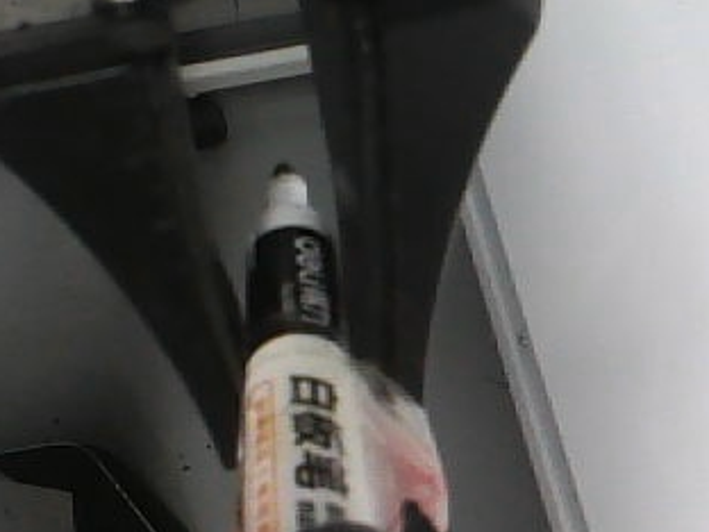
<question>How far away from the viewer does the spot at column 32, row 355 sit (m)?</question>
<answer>1.229 meters.</answer>
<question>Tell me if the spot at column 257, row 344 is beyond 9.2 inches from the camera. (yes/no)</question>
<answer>No.</answer>
